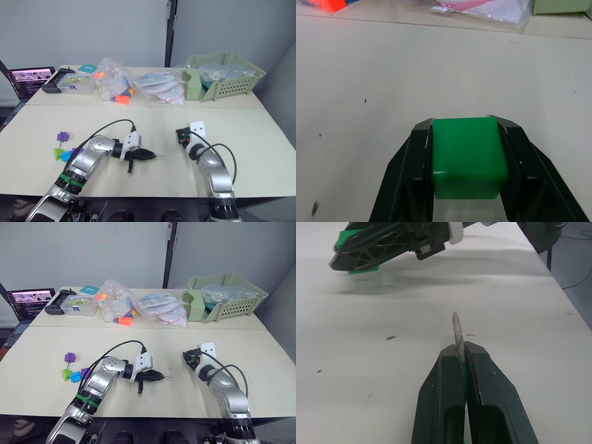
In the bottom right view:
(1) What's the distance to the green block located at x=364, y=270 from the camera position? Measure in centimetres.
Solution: Maybe 17.5 centimetres.
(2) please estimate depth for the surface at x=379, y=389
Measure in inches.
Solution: Approximately 4.4 inches.
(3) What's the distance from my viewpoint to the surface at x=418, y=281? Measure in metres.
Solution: Approximately 0.188 metres.
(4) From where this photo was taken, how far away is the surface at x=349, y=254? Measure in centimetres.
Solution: Estimated at 14.8 centimetres.
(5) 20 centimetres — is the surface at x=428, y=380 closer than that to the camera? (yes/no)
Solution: yes
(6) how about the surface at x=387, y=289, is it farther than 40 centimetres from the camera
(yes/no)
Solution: no
